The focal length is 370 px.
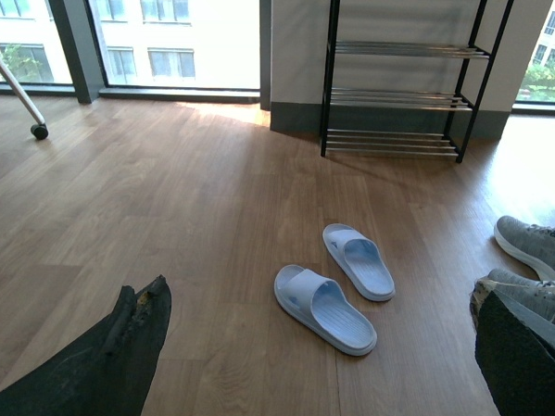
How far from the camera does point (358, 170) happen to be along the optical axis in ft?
3.969

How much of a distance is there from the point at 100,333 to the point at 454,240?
0.960 metres

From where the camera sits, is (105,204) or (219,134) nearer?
(105,204)

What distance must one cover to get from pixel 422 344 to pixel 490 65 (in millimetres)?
994

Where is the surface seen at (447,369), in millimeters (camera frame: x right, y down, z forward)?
(300, 285, 640)

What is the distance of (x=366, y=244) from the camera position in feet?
2.803

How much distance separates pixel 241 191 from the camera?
108.8 centimetres

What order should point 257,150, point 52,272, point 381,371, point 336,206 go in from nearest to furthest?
point 381,371 → point 52,272 → point 336,206 → point 257,150

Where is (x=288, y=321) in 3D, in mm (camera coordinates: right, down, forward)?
(22, 221, 714)

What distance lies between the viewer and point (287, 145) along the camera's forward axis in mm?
1378

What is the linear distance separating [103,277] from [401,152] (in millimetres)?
1046

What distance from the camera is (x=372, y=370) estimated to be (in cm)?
63.2

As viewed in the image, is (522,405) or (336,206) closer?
(522,405)

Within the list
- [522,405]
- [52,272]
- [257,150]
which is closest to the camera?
[522,405]

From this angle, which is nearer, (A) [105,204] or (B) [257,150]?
(A) [105,204]

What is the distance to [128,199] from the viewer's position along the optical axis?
1.056 meters

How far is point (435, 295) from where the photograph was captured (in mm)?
764

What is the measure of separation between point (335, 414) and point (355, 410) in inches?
1.26

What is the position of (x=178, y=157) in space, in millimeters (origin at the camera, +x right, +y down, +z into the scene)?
(-343, -173, 1289)

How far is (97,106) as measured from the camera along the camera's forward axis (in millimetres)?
1789

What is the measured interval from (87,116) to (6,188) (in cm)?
64.8

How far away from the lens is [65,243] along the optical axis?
35.04 inches

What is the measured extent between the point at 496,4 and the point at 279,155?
2.787 feet
